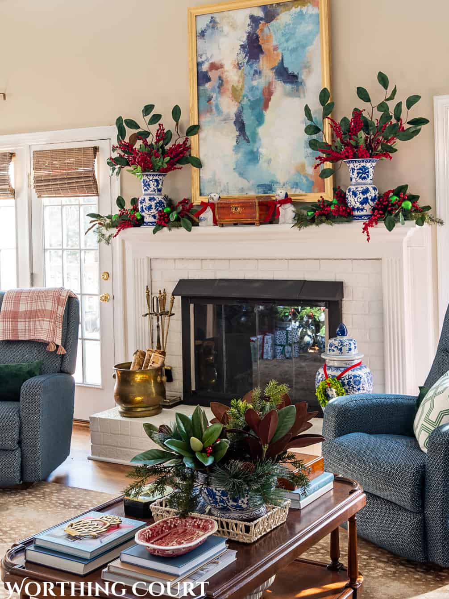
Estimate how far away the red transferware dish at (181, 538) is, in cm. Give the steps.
Endpoints: (138, 544), (214, 520)
Real size ≈ 21.6 cm
Size in pixels = √((214 − 138)² + (544 − 520)²) = 80 px
Focal length ≈ 720 px
Distance = focal length × real size / size in pixels = 720 × 21.6 / 80 = 194.4 cm
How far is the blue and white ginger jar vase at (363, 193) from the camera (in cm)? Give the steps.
Endpoints: (361, 159), (364, 220)
Real size ≈ 34.9 cm
Size in pixels = √((364 − 361)² + (220 − 159)²) = 61 px
Distance = focal length × real size / size in pixels = 720 × 34.9 / 61 = 411.9 cm
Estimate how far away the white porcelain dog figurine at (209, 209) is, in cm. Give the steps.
Endpoints: (211, 193), (207, 224)
Real size ≈ 20.3 cm
Size in pixels = √((211 − 207)² + (224 − 193)²) = 31 px
Distance = focal length × real size / size in pixels = 720 × 20.3 / 31 = 471.5 cm
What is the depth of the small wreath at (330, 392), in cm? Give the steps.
Endpoints: (316, 398), (341, 383)
Real size ≈ 15.7 cm
Size in pixels = √((341 − 316)² + (398 − 383)²) = 29 px
Distance = focal length × real size / size in pixels = 720 × 15.7 / 29 = 389.8 cm
